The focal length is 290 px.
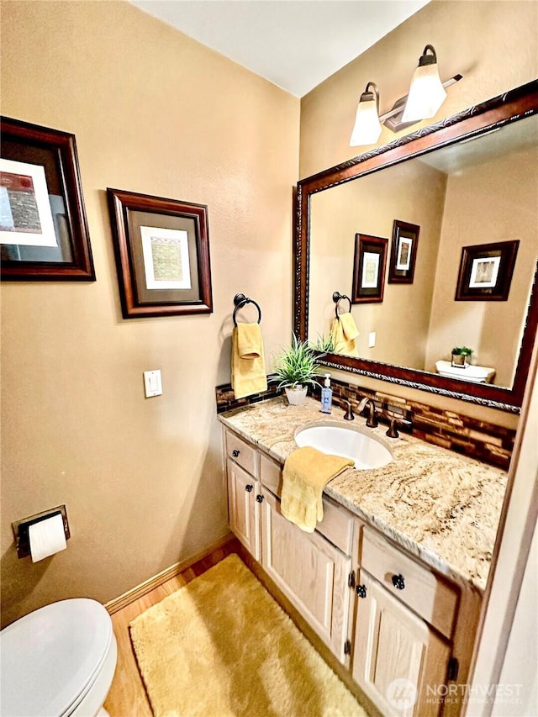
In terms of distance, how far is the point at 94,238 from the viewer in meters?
1.11

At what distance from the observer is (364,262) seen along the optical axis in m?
1.42

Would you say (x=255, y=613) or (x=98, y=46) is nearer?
(x=98, y=46)

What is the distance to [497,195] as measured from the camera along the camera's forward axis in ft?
3.19

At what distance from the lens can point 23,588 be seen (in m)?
1.14

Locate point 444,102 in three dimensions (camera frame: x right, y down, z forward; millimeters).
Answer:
(644, -943, 1056)

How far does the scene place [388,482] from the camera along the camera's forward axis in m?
0.98

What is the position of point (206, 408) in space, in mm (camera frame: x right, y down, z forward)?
(-332, 268, 1523)

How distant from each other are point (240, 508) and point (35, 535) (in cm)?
87

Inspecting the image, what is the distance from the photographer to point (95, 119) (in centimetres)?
106

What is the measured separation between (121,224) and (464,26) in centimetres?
140

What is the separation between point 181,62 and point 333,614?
7.48 ft

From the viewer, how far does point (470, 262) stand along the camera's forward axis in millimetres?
1042

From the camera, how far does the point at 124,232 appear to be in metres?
1.15

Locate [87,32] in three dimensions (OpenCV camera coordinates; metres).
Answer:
(-0.64, -1.14, 1.01)

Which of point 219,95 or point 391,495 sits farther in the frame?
point 219,95

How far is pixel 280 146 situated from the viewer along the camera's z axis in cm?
156

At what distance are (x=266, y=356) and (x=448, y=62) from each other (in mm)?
1428

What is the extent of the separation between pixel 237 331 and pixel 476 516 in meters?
1.16

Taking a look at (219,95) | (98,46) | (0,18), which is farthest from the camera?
(219,95)

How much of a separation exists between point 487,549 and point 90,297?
4.90 feet

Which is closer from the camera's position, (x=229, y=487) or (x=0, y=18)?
(x=0, y=18)

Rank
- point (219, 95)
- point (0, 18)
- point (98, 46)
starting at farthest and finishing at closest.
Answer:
point (219, 95) → point (98, 46) → point (0, 18)
